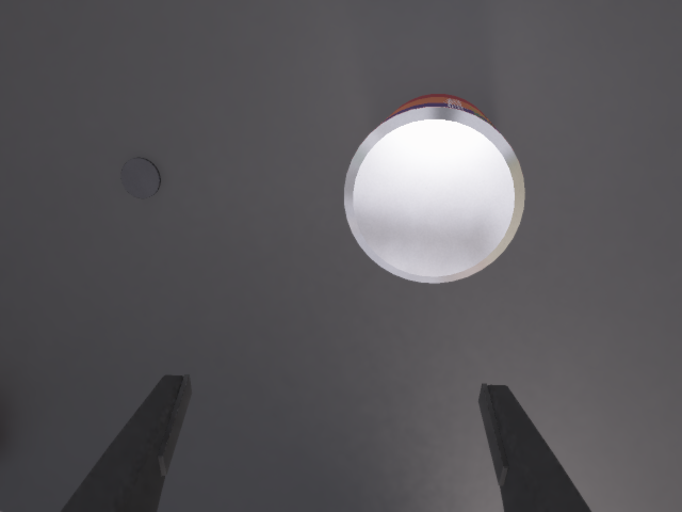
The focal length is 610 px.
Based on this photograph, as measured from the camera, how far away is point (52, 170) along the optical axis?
14.76 inches

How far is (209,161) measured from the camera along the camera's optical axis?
35.7cm

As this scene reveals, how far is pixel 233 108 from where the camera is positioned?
1.134 feet

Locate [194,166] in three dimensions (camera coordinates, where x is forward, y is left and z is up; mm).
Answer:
(360, 87, 53)

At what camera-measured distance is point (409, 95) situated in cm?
32.8

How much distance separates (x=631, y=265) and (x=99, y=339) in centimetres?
33.3

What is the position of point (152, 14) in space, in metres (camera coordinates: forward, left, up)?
(0.337, 0.104, 0.134)

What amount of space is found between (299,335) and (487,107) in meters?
0.175

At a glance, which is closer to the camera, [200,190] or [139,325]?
[200,190]

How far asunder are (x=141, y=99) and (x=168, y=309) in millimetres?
131

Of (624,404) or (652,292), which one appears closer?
(652,292)

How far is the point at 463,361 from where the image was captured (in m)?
0.369

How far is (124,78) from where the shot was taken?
351 millimetres

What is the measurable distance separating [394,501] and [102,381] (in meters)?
0.214

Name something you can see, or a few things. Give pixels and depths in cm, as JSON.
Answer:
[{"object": "can", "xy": [434, 191], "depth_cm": 21.9}]

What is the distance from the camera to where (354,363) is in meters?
0.381

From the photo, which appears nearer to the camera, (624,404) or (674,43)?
(674,43)

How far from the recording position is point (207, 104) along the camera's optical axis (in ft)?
1.140
